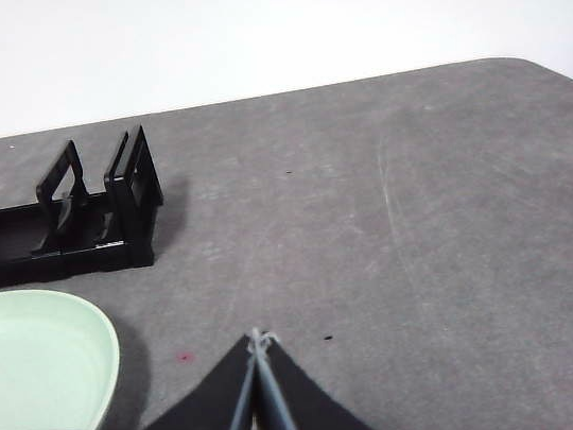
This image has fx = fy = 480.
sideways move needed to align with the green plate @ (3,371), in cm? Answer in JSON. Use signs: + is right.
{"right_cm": -16.4}
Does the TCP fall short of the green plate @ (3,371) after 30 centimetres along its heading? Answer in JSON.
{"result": false}
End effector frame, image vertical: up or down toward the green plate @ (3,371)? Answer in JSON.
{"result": "down"}
